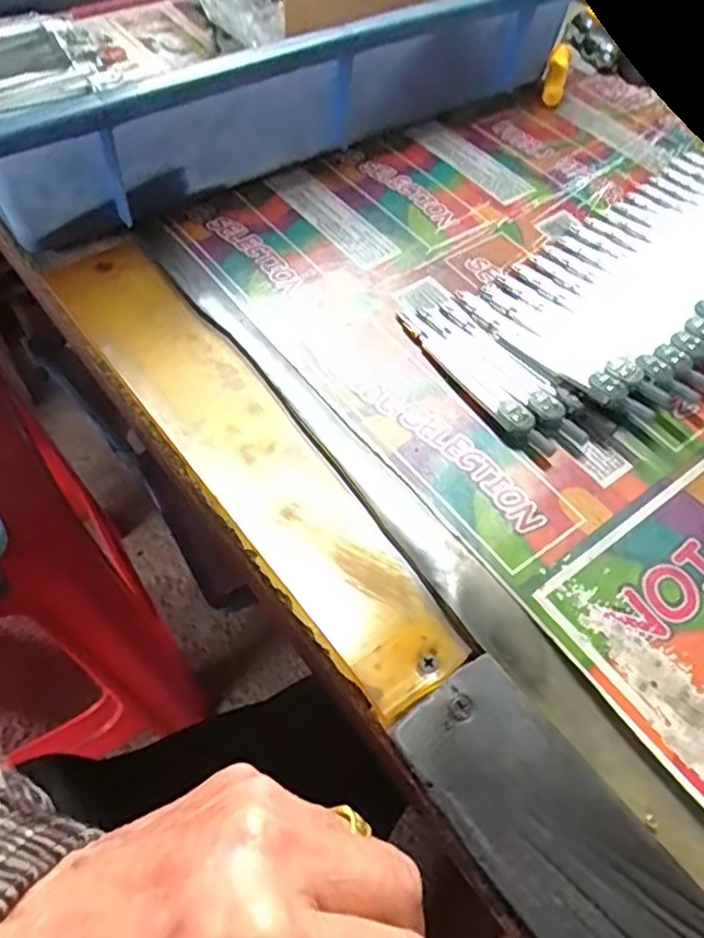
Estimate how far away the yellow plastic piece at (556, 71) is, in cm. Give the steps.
Edges: (564, 42), (548, 107)
Physical span ≈ 5.1 cm
Span in pixels = √((564 − 548)² + (107 − 42)²) = 67 px
Focal length ≈ 670 px
Distance = focal length × physical span / span in pixels = 670 × 5.1 / 67 = 51.0 cm
